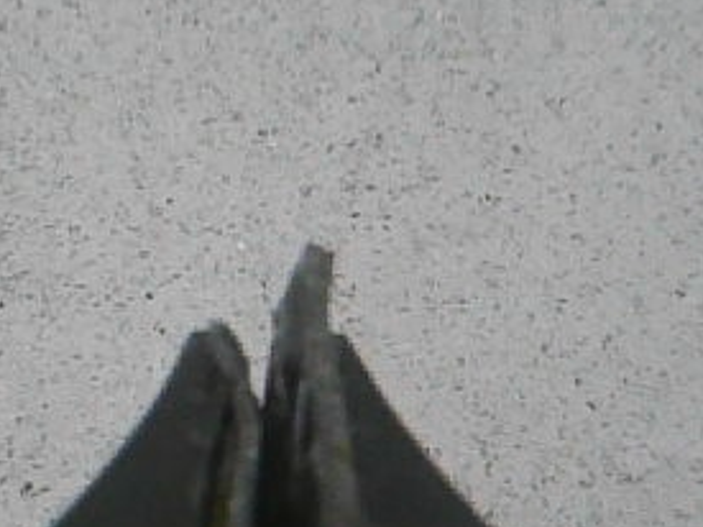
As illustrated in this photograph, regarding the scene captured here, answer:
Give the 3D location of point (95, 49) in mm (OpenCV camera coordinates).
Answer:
(-83, -69, 400)

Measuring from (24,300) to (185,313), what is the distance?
4.5 centimetres

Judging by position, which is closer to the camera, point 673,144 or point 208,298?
point 208,298

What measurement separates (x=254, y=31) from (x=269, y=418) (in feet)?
1.01

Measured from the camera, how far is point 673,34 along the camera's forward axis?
0.42m

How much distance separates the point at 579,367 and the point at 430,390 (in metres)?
0.04

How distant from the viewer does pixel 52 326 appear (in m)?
0.35

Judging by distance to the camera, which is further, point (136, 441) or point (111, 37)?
point (111, 37)

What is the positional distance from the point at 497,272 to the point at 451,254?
14 mm

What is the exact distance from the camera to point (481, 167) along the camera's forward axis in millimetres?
387

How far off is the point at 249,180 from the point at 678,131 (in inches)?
5.40

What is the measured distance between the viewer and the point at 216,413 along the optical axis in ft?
0.33

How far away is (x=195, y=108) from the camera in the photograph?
1.281 ft

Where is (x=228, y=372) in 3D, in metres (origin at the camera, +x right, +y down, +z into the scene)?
(-0.011, 0.009, 0.109)

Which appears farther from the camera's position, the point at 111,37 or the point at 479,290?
the point at 111,37

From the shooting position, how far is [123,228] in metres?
0.36

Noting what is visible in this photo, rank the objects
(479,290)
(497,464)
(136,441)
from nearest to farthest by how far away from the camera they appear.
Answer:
(136,441) < (497,464) < (479,290)

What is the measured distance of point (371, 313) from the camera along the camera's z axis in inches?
14.05

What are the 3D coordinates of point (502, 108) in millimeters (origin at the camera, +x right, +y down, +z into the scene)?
(48, -49, 400)

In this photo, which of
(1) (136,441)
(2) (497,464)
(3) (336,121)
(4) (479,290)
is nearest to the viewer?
(1) (136,441)

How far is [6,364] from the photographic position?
33.9 cm

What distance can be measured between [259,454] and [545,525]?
22.7cm

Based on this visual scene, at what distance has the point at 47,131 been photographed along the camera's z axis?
38.1 cm
